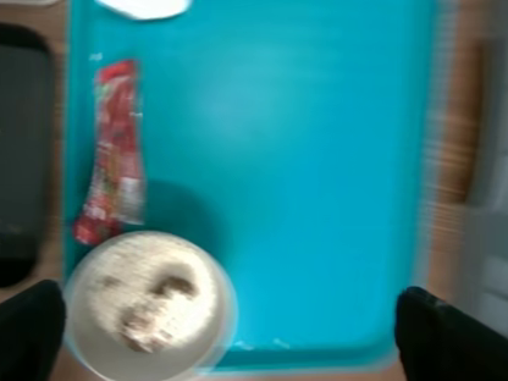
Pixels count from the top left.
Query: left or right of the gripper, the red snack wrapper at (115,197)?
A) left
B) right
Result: A) left
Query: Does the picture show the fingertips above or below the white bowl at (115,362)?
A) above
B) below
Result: A) above
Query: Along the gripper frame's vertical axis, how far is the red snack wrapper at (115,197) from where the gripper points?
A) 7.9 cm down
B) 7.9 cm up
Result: A) 7.9 cm down
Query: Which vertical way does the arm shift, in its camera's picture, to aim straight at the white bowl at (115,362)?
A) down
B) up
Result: A) down
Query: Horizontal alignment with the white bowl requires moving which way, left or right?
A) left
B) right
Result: A) left
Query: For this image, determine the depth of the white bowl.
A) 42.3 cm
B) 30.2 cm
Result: B) 30.2 cm
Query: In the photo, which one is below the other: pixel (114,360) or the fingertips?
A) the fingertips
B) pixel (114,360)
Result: B) pixel (114,360)
